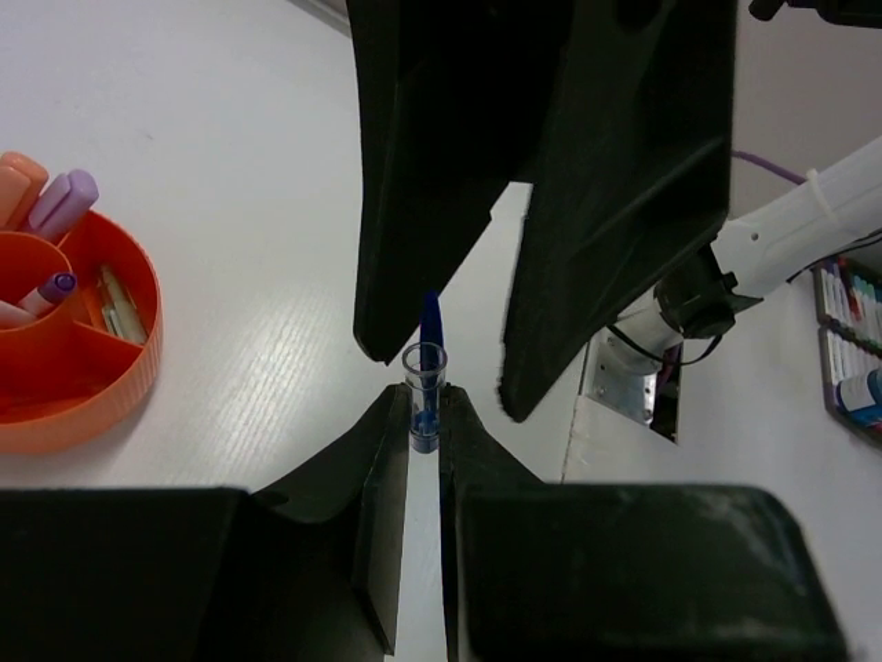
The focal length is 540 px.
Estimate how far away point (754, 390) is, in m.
0.67
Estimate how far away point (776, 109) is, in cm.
67.4
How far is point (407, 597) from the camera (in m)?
0.41
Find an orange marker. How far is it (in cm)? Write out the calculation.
Pixel: (17, 203)
Endpoints: (24, 155), (24, 218)
Size in pixels = 218 - 155 = 63 px
Physical size ≈ 3.7 cm
Distance = focal length × physical size / size in pixels = 540 × 3.7 / 63 = 31.7 cm
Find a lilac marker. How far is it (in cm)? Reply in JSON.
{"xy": [72, 193], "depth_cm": 31.7}
